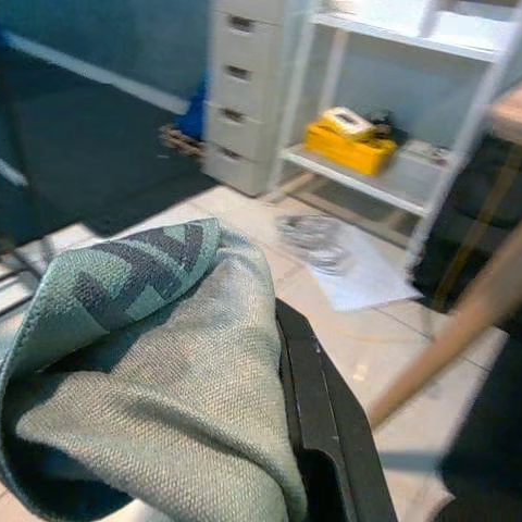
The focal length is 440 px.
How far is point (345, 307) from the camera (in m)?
1.13
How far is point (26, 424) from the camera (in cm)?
6.3
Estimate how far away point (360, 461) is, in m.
0.07
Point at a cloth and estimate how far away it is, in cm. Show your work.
Pixel: (135, 388)
Opposite edges: (96, 246), (135, 497)
Apparent size = sqrt((135 - 96)^2 + (497 - 246)^2) = 254 px
Physical size: about 3.8 cm
Distance from the camera = focal length * physical size / apparent size = 440 * 3.8 / 254 = 6.6 cm
